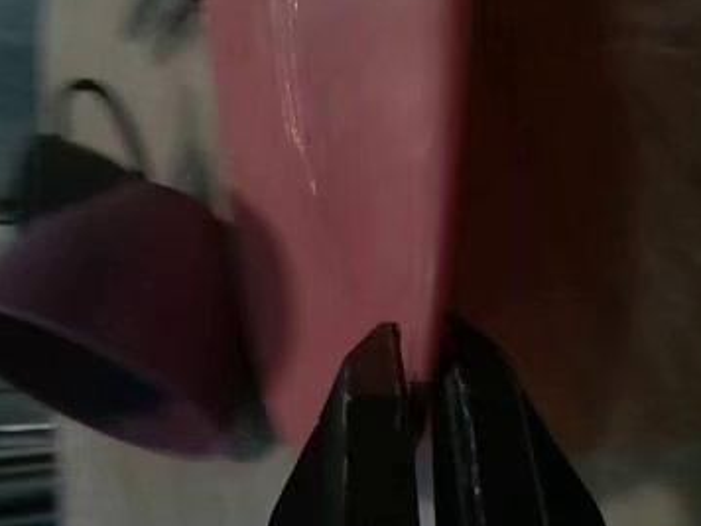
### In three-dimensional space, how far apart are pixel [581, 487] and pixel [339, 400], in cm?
2.6

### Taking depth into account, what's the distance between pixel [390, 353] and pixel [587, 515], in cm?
2.9

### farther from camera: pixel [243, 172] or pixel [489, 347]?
pixel [243, 172]

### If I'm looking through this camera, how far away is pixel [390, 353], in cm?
9.4

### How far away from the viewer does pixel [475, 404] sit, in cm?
8.2

